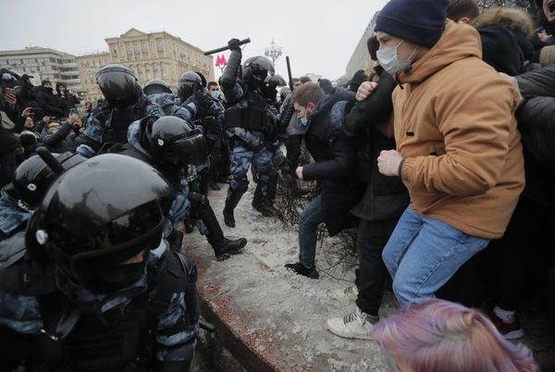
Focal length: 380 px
Query: How far off is pixel x=376, y=240 from whoever took this picture?
Result: 148.8 cm
Query: Distance of the white face mask at x=393, y=60 from the lens?
Result: 115.2 cm
Query: What's the camera's distance to pixel x=490, y=133?
Result: 94.2 cm
Query: Using depth, how far is the white face mask at x=393, y=60 from pixel x=68, y=186?
Result: 96.0 cm
Query: Quick one: depth of pixel x=68, y=186?
Result: 91.5 cm
Query: What's the camera depth reading for pixel x=103, y=189?
Result: 91.8 cm
